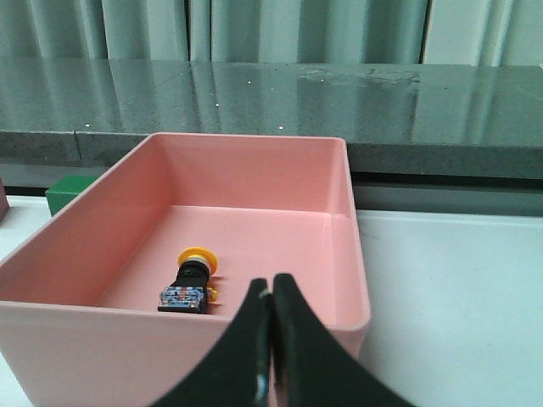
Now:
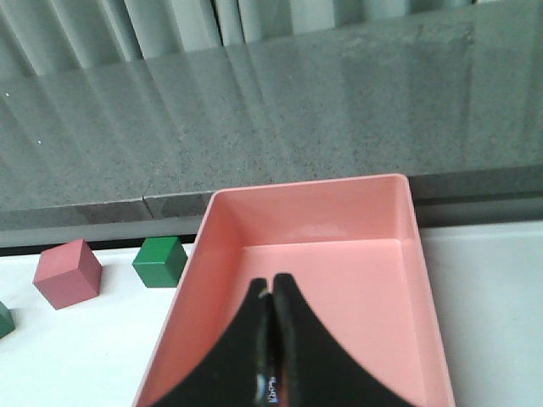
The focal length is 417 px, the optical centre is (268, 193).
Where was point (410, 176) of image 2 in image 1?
[348, 143]
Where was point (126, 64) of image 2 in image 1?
[88, 59]
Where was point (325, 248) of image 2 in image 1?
[257, 212]
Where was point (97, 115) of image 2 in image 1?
[45, 82]
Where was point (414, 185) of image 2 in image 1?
[351, 154]
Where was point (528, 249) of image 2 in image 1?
[451, 231]
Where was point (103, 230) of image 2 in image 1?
[22, 170]
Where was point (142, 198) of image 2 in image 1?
[74, 133]
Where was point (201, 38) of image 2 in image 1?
[169, 53]
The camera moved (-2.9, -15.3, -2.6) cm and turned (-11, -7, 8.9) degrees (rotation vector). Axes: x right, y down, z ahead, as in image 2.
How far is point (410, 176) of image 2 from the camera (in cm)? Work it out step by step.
Same point in image 1: (348, 143)
Lens distortion: small
Corrected for the turn = (348, 143) rotated by (11, 7, -8.9) degrees = (391, 39)
Shift in y = 39 - 176 = -137 px
Pixels from centre = 39 - 193 = -154 px
Depth = (focal length * move down - pixels from centre * move ahead) / shift = (417 * (-15.3) - (-154) * (-2.6)) / (-137) = (-6380.1 - 400.4) / (-137) = -6780.5 / (-137) = 49.5 cm
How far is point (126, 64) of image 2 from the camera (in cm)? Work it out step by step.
Same point in image 1: (88, 59)
Lens distortion: small
Corrected for the turn = (88, 59) rotated by (11, 7, -8.9) degrees = (110, 1)
Shift in y = 1 - 64 = -63 px
Pixels from centre = 1 - 193 = -192 px
Depth = (focal length * move down - pixels from centre * move ahead) / shift = (417 * (-15.3) - (-192) * (-2.6)) / (-63) = (-6380.1 - 499.2) / (-63) = -6879.3 / (-63) = 109.2 cm
